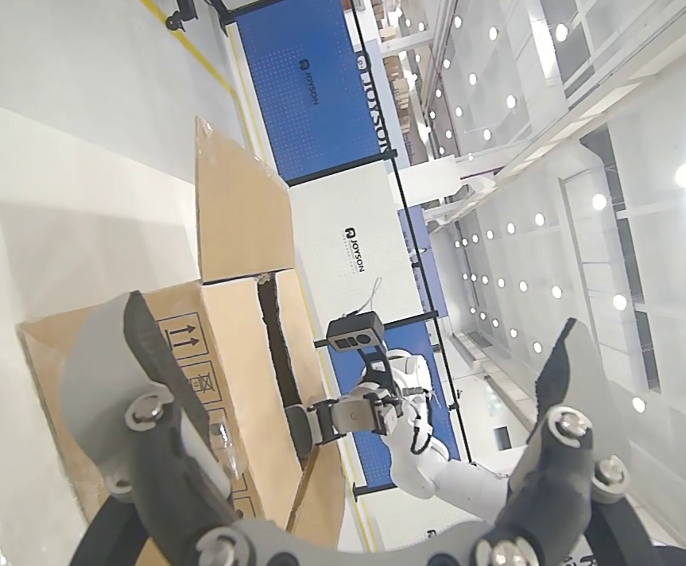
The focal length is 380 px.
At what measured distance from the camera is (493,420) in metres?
6.518

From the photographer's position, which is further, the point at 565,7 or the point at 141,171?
the point at 565,7

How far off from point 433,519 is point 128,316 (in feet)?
13.428

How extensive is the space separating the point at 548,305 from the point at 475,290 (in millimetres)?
1303

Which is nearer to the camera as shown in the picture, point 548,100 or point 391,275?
point 391,275

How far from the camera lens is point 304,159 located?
10.752 ft

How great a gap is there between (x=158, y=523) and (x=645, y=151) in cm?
577.7

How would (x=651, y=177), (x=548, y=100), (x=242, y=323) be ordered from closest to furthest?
1. (x=242, y=323)
2. (x=651, y=177)
3. (x=548, y=100)

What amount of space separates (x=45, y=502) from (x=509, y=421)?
24.243 ft

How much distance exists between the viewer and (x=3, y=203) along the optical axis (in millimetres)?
319

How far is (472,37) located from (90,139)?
257.39 inches

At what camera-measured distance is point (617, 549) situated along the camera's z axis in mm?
64

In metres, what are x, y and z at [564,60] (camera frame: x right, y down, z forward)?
(2.861, -2.893, 4.760)

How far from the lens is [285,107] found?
328.2 cm

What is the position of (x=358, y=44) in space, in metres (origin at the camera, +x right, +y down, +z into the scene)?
(0.131, -1.965, 3.186)

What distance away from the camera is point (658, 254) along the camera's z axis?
4312 millimetres

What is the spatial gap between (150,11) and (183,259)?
7.288ft

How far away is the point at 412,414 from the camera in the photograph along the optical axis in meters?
0.519

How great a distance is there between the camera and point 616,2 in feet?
12.525

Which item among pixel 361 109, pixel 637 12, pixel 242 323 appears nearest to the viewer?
pixel 242 323

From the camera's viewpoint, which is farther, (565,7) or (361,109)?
(565,7)

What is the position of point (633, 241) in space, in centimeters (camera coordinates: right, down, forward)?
(376.5, -55.3, 463.2)

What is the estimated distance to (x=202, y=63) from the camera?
266.0cm
